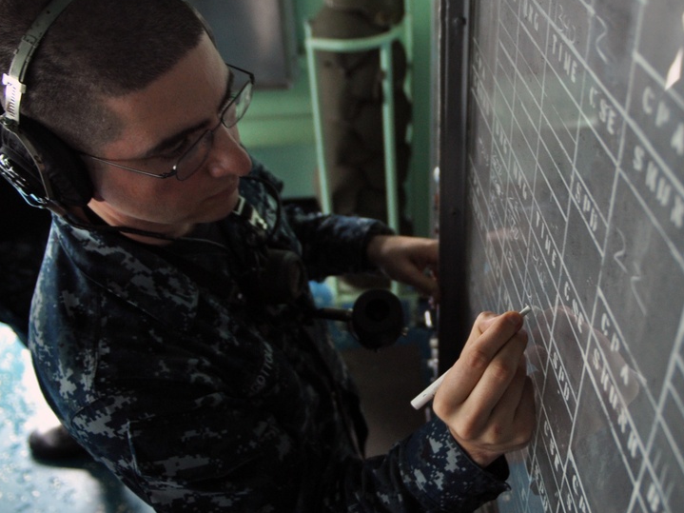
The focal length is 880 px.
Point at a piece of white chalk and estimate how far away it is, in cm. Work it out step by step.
Location: (439, 381)
Opposite edges: (412, 405), (531, 305)
Span in pixels = sqrt((531 - 412)^2 + (405 - 305)^2) = 155 px
Real span ≈ 11.9 cm
Depth = focal length * real span / span in pixels = 880 * 11.9 / 155 = 67.6 cm
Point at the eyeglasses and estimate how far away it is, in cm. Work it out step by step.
Location: (203, 140)
Opposite edges: (140, 174), (252, 92)
Span in pixels = sqrt((252 - 140)^2 + (174 - 92)^2) = 139 px
Real span ≈ 11.8 cm
Depth = focal length * real span / span in pixels = 880 * 11.8 / 139 = 74.7 cm
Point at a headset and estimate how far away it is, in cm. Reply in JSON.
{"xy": [29, 136], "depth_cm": 69.7}
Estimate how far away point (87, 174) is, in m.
0.733
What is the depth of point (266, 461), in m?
0.767
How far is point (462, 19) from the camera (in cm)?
79.0
